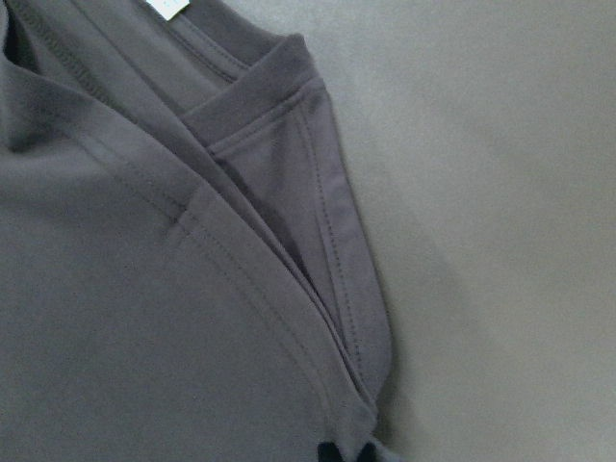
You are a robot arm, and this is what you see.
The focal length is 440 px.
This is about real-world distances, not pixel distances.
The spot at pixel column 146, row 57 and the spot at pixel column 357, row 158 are 3.9 inches apart.
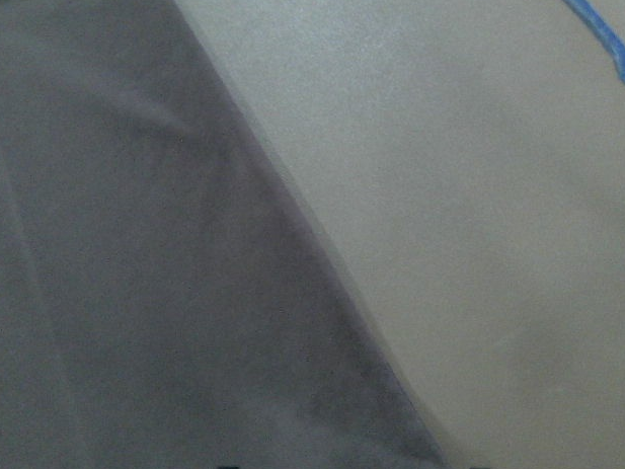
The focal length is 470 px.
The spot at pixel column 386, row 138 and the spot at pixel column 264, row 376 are 4.3 inches apart.
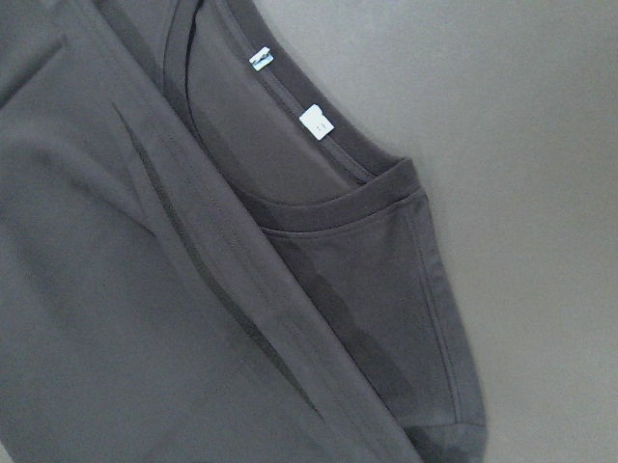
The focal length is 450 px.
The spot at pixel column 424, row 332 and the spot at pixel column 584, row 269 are 3.5 inches apart.
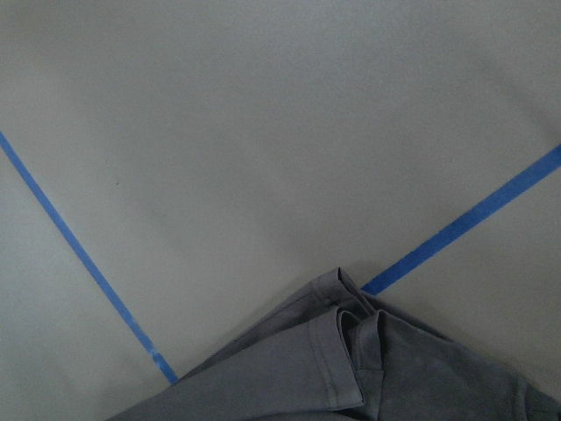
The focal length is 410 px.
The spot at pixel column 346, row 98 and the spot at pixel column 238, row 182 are 3.8 inches apart.
